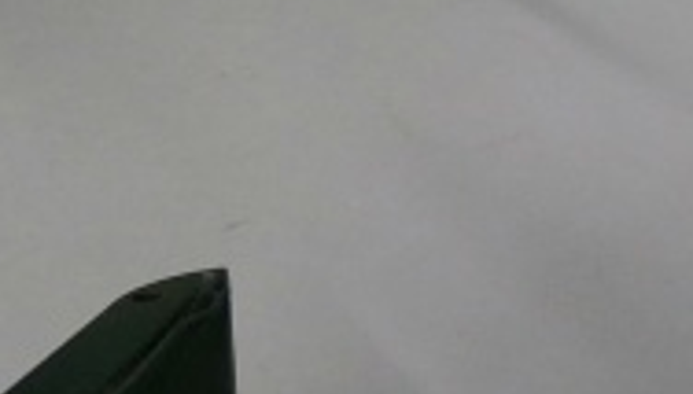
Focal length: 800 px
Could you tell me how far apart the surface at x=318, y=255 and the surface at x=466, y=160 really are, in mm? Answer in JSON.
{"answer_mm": 36}

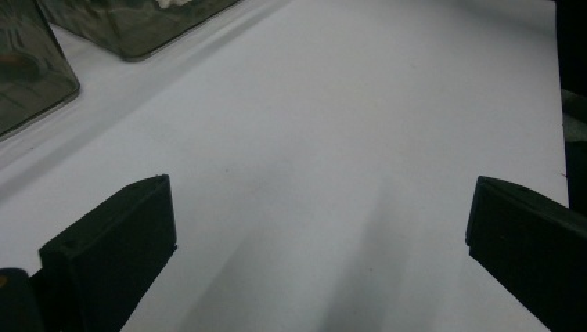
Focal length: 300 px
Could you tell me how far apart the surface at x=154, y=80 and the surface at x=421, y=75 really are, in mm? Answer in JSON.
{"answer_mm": 186}

